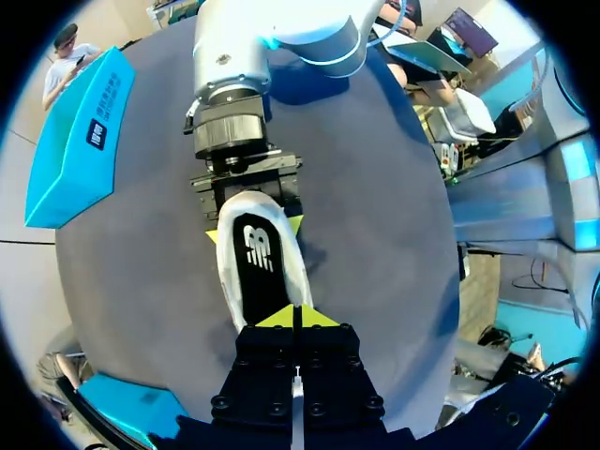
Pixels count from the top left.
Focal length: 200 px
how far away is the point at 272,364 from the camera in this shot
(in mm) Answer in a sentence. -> In this image, the depth of the point at 272,364 is roughly 65 millimeters.
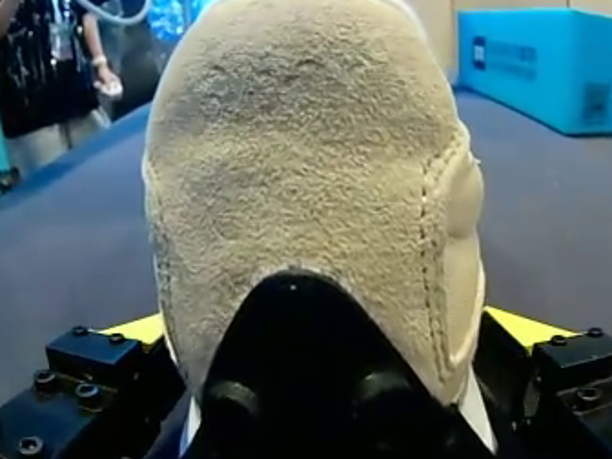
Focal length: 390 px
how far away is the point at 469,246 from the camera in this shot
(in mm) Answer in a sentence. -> In this image, the depth of the point at 469,246 is roughly 65 millimeters.
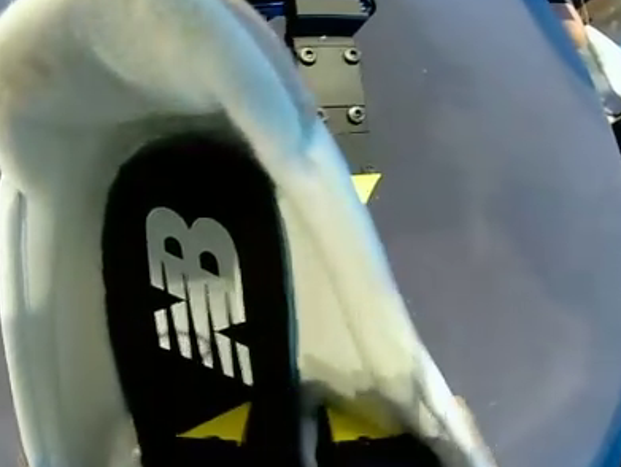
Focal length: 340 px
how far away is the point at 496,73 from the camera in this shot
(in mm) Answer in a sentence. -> In this image, the depth of the point at 496,73 is roughly 187 millimeters.
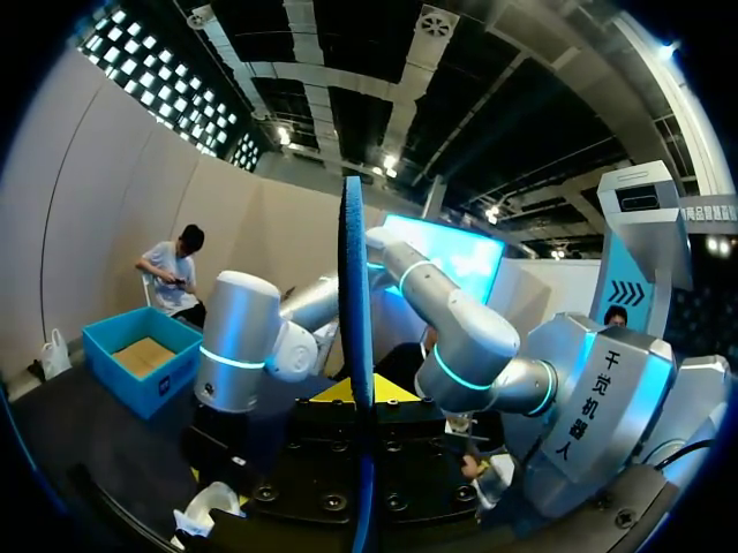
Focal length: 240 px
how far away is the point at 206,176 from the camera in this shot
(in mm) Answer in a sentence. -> In this image, the depth of the point at 206,176 is roughly 1946 millimeters.
